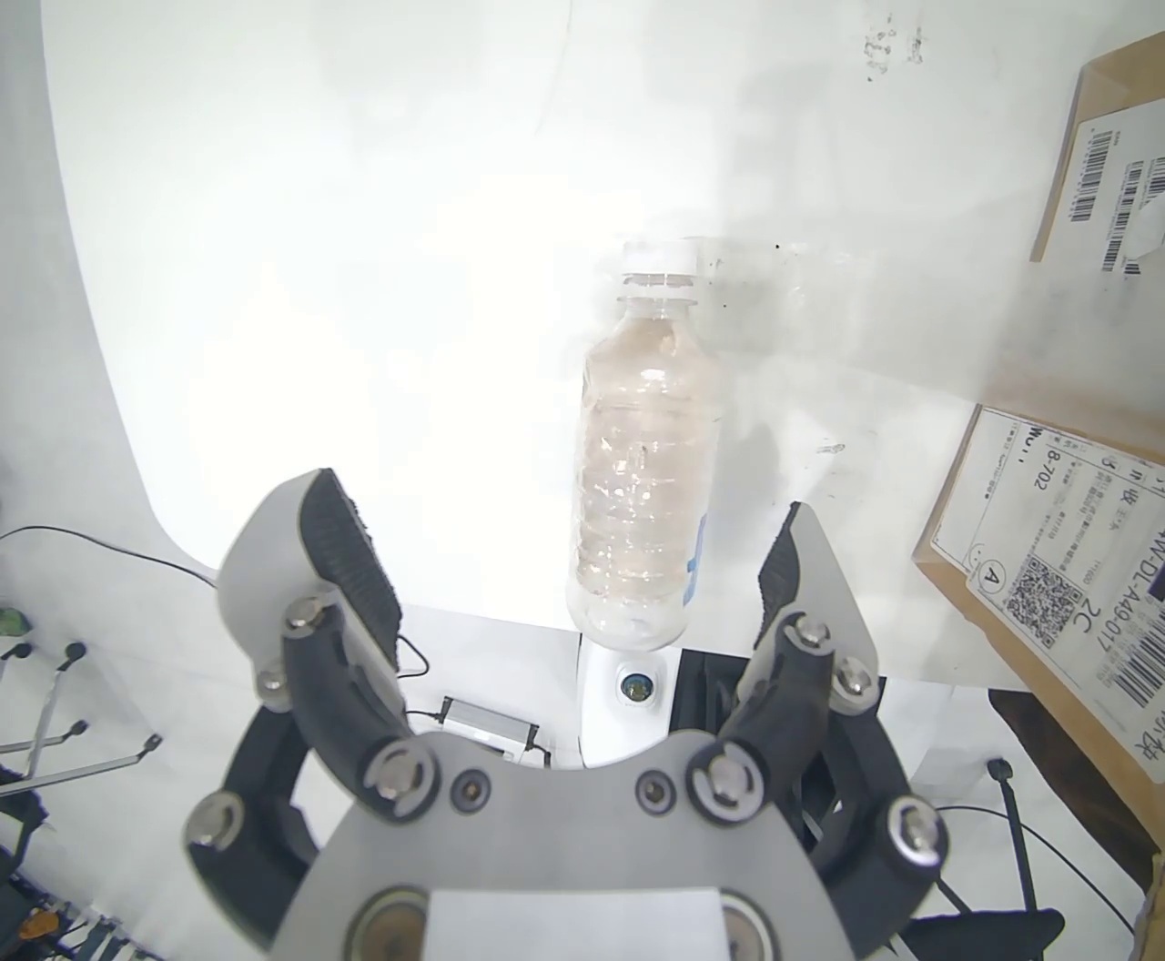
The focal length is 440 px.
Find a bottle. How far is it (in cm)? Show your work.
Position in the image: (649, 425)
Edge pixels: (626, 650), (667, 242)
Apparent size = sqrt((667 - 626)**2 + (650 - 242)**2) = 410 px
True size ~ 17.5 cm
Depth = focal length * true size / apparent size = 440 * 17.5 / 410 = 18.8 cm
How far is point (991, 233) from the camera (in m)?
0.17
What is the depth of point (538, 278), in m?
0.20
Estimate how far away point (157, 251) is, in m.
0.22
